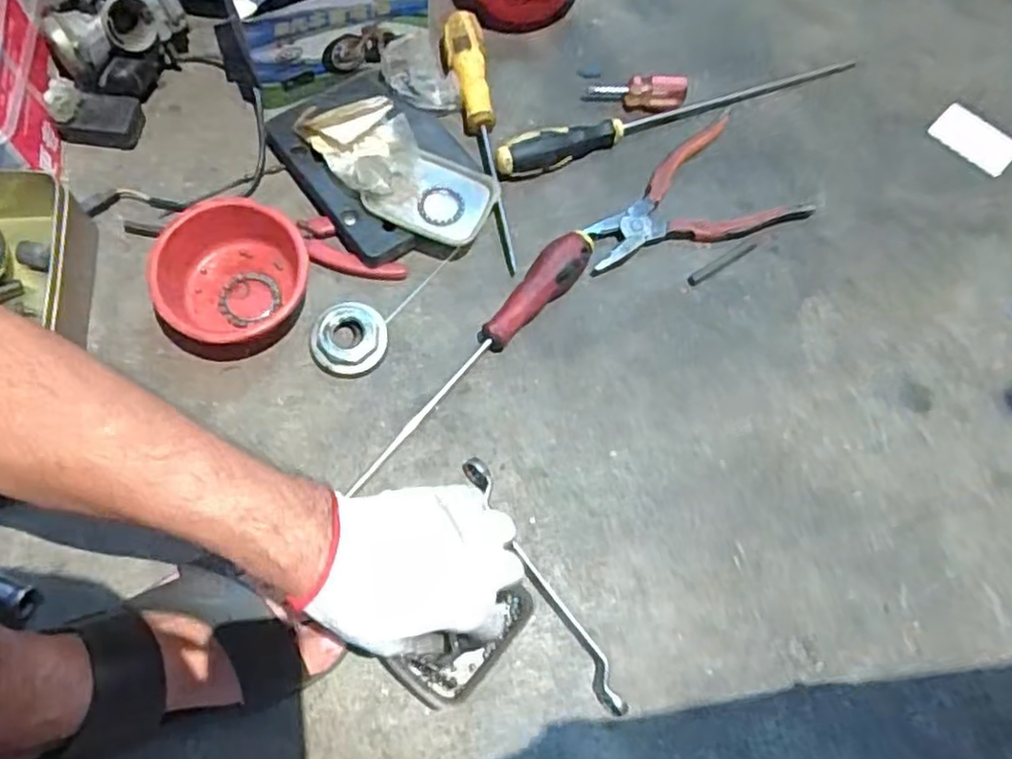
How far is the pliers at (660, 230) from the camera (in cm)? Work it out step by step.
Opposite edges: (593, 276), (808, 206)
Physical size across the line of sight: about 18.6 cm
Apparent size = sqrt((808 - 593)^2 + (276 - 206)^2) = 226 px
Focal length: about 720 px
Depth = focal length * physical size / apparent size = 720 * 18.6 / 226 = 59.3 cm
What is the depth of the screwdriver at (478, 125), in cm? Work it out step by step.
Opposite edges: (465, 9), (511, 277)
Physical size across the line of sight: about 22.9 cm
Apparent size = sqrt((511 - 465)^2 + (277 - 9)^2) = 272 px
Depth = focal length * physical size / apparent size = 720 * 22.9 / 272 = 60.6 cm
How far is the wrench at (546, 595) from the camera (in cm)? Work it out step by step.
Opposite edges: (471, 458), (624, 717)
Physical size across the line of sight: about 21.1 cm
Apparent size = sqrt((624 - 471)^2 + (717 - 458)^2) = 301 px
Depth = focal length * physical size / apparent size = 720 * 21.1 / 301 = 50.5 cm
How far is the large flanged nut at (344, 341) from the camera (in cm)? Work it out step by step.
Opposite edges: (309, 340), (388, 340)
Physical size across the line of sight: about 6.2 cm
Apparent size = 388 - 309 = 79 px
Depth = focal length * physical size / apparent size = 720 * 6.2 / 79 = 56.5 cm
